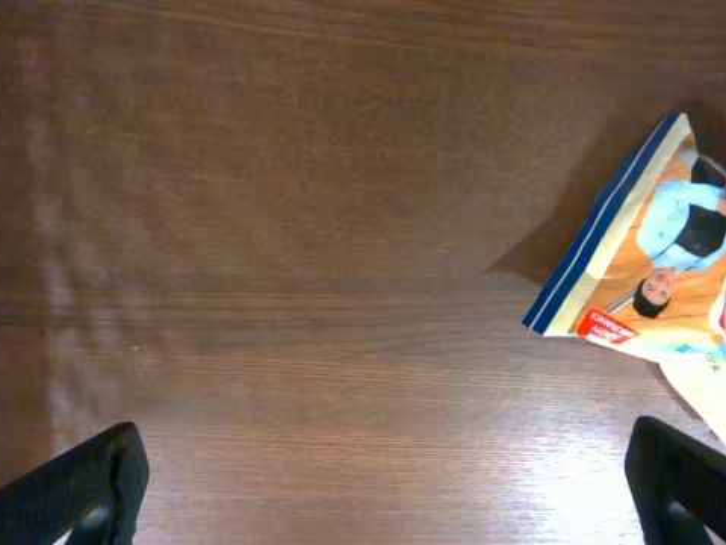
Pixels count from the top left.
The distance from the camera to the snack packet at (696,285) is 26 centimeters.
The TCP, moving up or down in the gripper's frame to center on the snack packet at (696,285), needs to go 5 centimeters down.
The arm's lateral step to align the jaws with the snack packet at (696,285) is 16 centimeters right.
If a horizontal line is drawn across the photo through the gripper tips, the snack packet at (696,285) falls above it.
